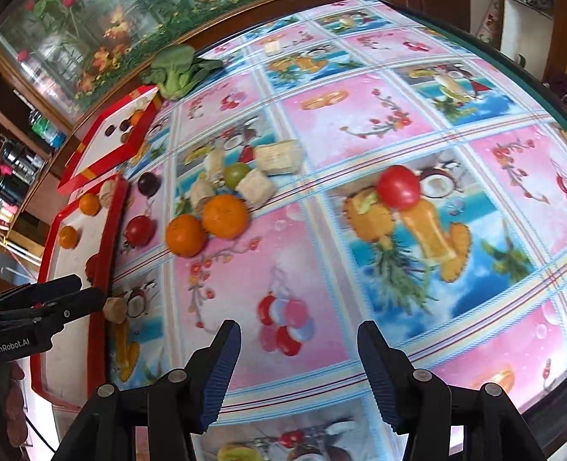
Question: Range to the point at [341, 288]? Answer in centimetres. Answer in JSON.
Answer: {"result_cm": 16.2}

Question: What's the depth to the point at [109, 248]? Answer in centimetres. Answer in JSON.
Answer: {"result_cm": 25.1}

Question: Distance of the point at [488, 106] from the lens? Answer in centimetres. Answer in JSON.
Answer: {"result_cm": 19.2}

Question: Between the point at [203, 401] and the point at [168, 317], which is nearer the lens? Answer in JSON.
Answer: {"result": "point at [203, 401]"}

